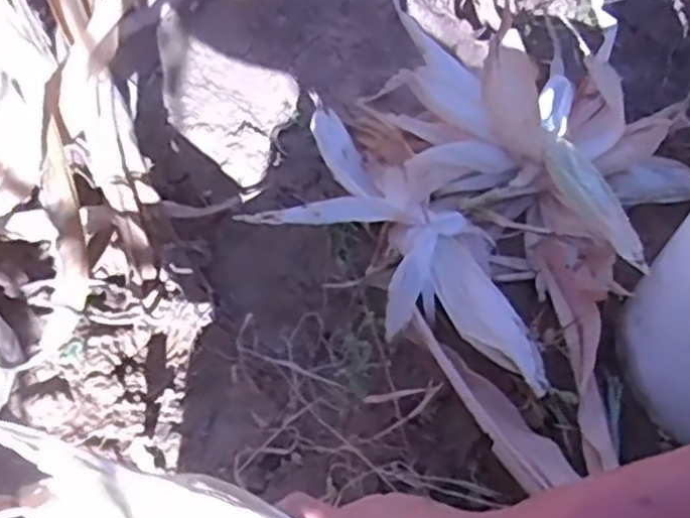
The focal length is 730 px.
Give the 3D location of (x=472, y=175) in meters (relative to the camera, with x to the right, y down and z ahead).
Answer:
(0.164, -0.106, 0.917)

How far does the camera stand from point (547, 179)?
907 mm

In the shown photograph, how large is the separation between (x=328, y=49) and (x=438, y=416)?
24.34 inches

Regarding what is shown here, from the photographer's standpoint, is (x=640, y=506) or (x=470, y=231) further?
(x=470, y=231)

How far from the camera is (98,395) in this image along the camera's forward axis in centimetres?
83.4

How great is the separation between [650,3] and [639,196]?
1.668 ft

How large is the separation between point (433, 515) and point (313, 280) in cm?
60.6

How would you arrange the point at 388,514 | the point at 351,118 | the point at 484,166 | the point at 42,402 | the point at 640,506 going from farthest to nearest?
the point at 351,118 → the point at 484,166 → the point at 42,402 → the point at 388,514 → the point at 640,506

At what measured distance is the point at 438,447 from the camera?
0.846m

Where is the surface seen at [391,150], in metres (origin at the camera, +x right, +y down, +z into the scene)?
(0.062, -0.144, 0.962)

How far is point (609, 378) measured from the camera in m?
0.775

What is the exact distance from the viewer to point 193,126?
1028mm

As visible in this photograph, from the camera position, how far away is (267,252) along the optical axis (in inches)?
38.99

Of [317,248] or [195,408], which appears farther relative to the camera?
[317,248]

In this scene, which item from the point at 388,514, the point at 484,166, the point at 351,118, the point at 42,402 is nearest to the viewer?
the point at 388,514

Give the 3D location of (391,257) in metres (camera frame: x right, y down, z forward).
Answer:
(0.057, -0.002, 0.883)

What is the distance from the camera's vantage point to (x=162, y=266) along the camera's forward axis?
82.4 centimetres

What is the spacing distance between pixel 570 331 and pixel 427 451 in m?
0.216

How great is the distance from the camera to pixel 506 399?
79.5cm

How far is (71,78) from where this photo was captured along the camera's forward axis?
1.957 feet

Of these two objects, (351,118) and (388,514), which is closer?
(388,514)

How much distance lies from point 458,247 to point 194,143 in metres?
0.402

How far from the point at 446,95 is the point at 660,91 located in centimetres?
51.0
